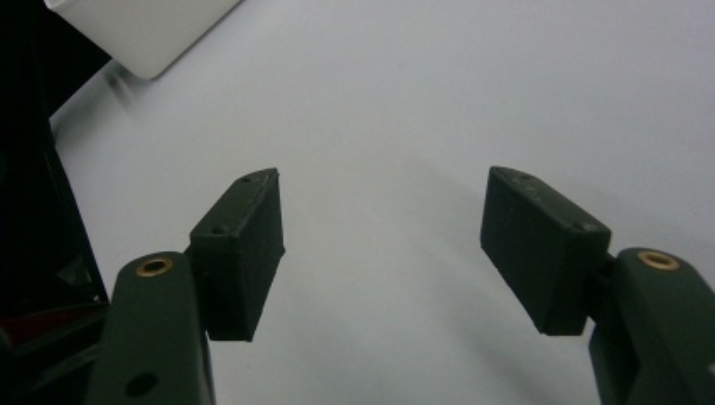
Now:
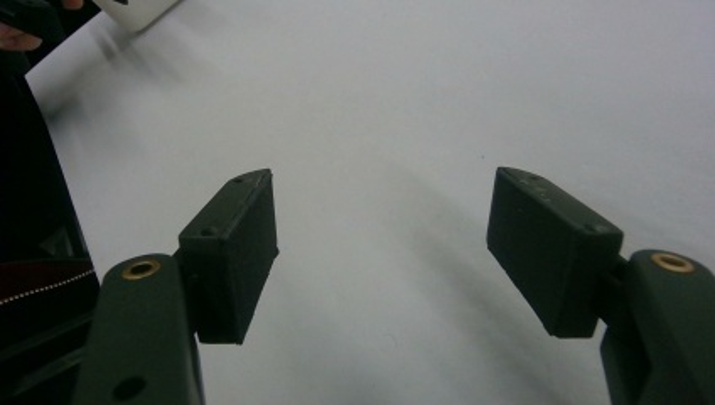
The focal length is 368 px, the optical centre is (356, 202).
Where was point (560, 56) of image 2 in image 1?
[593, 116]
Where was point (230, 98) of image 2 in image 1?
[248, 153]
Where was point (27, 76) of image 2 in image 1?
[47, 123]
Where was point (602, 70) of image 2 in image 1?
[641, 133]
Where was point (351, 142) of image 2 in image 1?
[377, 207]
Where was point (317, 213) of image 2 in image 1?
[347, 287]
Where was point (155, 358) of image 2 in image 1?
on the gripper
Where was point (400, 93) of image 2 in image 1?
[425, 154]
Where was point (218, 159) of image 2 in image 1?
hidden
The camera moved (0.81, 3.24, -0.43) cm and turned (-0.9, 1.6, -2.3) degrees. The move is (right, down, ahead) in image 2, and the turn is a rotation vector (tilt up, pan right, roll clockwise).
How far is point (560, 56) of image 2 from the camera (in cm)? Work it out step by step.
Same point in image 1: (593, 116)
Lens distortion: small
Corrected for the turn = (593, 116) rotated by (0.9, -1.6, 2.3) degrees = (583, 121)
Shift in y = 121 - 56 = 65 px
Pixels from centre = 121 - 202 = -81 px
Depth = (focal length * move down - pixels from centre * move ahead) / shift = (368 * 3.24 - (-81) * (-0.43)) / 65 = (1192.32 - 34.83) / 65 = 1157.49 / 65 = 17.8 cm
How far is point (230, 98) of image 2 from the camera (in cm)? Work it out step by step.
Same point in image 1: (248, 153)
Lens distortion: small
Corrected for the turn = (248, 153) rotated by (0.9, -1.6, 2.3) degrees = (239, 142)
Shift in y = 142 - 98 = 44 px
Pixels from centre = 142 - 202 = -60 px
Depth = (focal length * move down - pixels from centre * move ahead) / shift = (368 * 3.24 - (-60) * (-0.43)) / 44 = (1192.32 - 25.8) / 44 = 1166.52 / 44 = 26.5 cm
